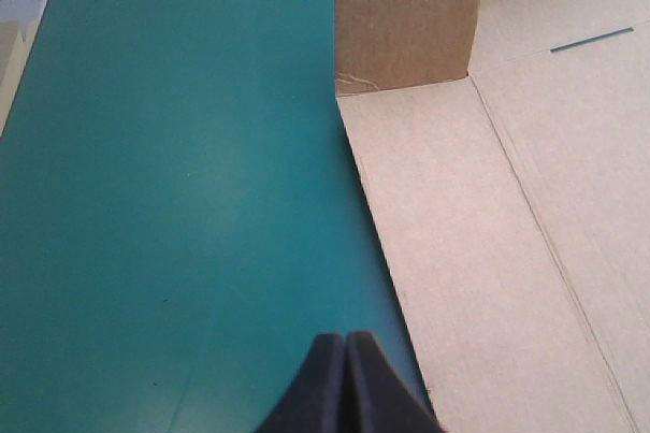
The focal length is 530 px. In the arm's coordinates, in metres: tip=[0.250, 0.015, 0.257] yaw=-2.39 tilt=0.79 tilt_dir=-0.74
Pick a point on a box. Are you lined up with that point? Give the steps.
Box: at (516, 247)
Spot straight below the gripper: (374, 424)
Gap right in the picture ≈ 0.083 m
Gap up in the picture ≈ 0.088 m
Picture right, in the arm's axes = (cos(yaw), sin(yaw)) = (cos(-2.39), sin(-2.39)) = (-0.731, -0.683)
Picture up, in the arm's axes = (-sin(yaw), cos(yaw)) = (0.683, -0.731)
Move = gap right · picture right + gap up · picture up = 0.083 · (-0.731, -0.683) + 0.088 · (0.683, -0.731) = (-0.001, -0.121) m
Target = tip + move = (0.250, 0.015) + (-0.001, -0.121) = (0.249, -0.106) m
Length of the move = √((-0.001)² + (-0.121)²) = 0.121 m
Lined up (within 0.02 m)? 0.121 ≥ 0.02, so no
